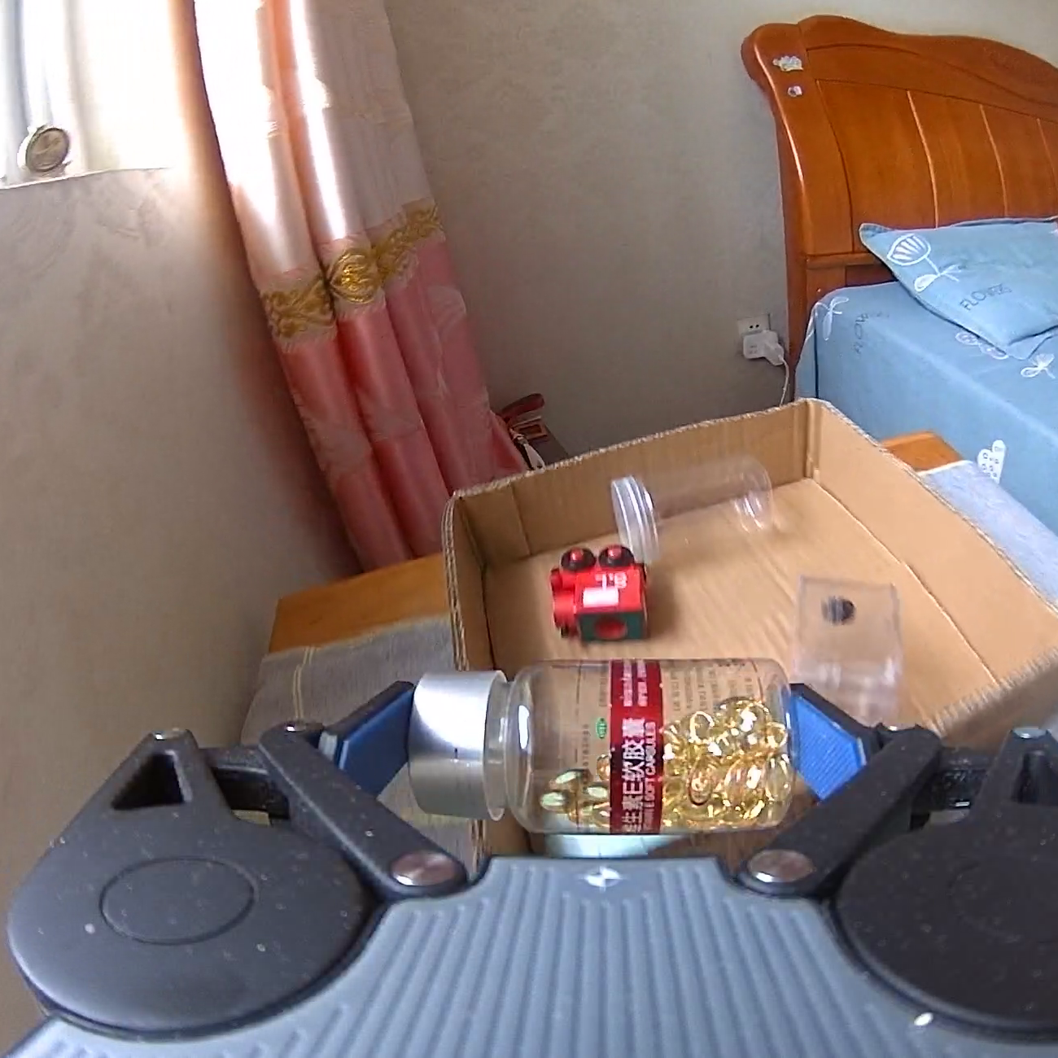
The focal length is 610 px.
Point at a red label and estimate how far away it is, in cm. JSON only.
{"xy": [633, 681], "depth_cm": 12.8}
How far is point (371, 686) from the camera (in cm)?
33.6
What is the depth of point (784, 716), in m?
0.120
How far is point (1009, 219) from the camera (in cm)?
107.4
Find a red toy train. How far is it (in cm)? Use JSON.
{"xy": [597, 596], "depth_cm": 31.4}
